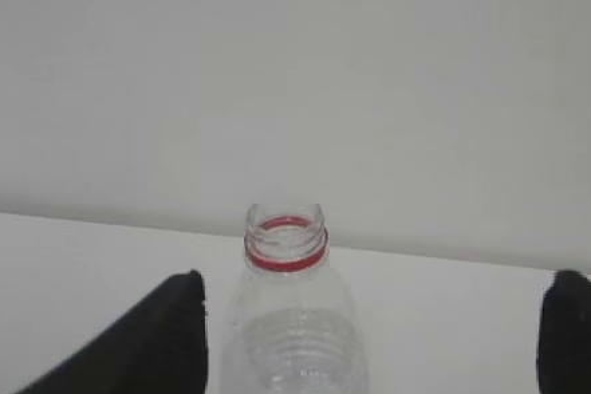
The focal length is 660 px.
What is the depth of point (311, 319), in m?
0.241
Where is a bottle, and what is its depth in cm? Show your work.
Location: (294, 359)
Edges: (221, 355), (363, 353)
Apparent span = sqrt((363 - 221)^2 + (355 - 353)^2) = 142 px
Actual span ≈ 5.6 cm
Distance = focal length * actual span / apparent span = 660 * 5.6 / 142 = 26.0 cm
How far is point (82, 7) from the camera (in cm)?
47.2
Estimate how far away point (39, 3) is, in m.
0.475
